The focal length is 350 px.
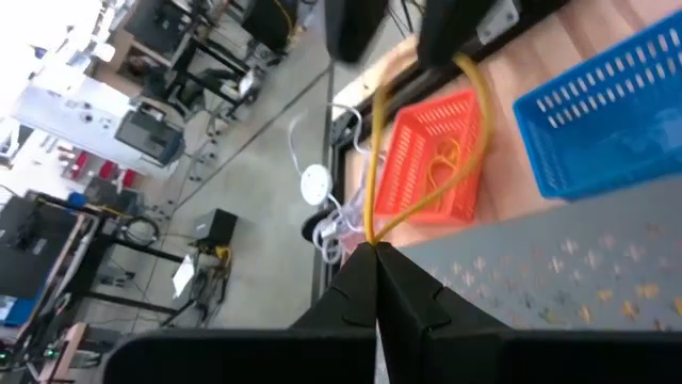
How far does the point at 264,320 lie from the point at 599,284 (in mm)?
2338

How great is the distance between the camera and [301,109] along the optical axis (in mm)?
3219

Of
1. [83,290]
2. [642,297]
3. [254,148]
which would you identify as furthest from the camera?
[254,148]

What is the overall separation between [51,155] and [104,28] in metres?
1.899

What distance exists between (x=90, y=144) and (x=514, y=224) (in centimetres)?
598.4

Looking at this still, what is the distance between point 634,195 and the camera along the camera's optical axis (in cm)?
15.6

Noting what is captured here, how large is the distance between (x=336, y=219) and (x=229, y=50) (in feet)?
15.728

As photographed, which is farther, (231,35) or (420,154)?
(231,35)

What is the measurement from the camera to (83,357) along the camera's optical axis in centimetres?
239.2

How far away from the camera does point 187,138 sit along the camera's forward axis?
5.580 m

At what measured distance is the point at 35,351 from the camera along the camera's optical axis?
2388 mm

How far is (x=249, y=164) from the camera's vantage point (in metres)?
3.639

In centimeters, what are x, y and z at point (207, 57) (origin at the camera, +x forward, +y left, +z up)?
(451.7, 180.1, 181.7)

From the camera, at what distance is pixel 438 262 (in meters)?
0.223

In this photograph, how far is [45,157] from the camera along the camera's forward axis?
468.8 centimetres

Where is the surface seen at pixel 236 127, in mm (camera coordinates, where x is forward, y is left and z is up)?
(4621, 1448, 907)

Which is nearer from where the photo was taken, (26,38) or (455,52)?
(455,52)
